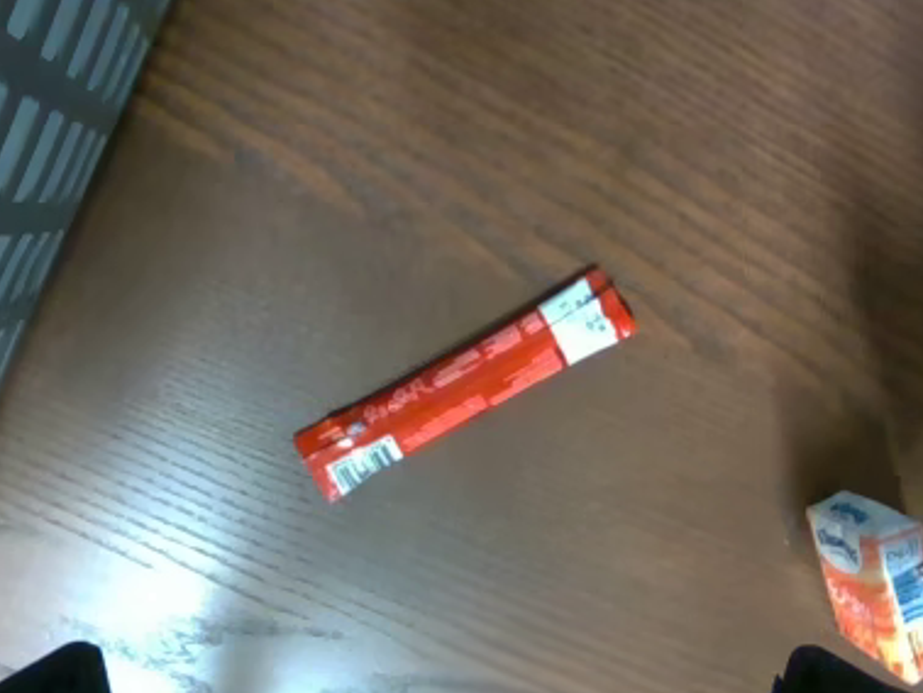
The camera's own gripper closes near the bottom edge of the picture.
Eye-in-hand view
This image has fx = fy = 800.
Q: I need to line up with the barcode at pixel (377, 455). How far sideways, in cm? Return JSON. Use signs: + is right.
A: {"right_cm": -2.5}
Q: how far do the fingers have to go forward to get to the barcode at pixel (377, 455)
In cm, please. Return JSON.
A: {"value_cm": 23.6}
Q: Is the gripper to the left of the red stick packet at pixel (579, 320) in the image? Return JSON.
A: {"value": true}
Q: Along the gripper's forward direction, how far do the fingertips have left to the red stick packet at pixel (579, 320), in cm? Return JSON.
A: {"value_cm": 26.3}
